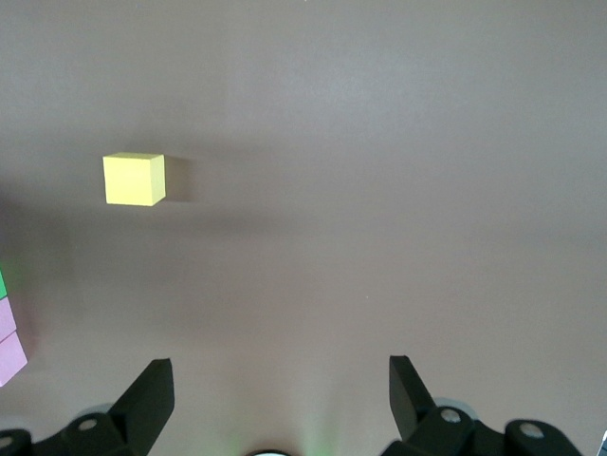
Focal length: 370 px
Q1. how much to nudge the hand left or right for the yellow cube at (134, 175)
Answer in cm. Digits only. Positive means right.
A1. -21.1

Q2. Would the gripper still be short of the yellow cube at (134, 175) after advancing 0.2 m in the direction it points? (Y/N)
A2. Y

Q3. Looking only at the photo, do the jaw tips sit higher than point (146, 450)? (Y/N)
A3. Y

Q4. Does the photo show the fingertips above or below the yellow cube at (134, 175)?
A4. below

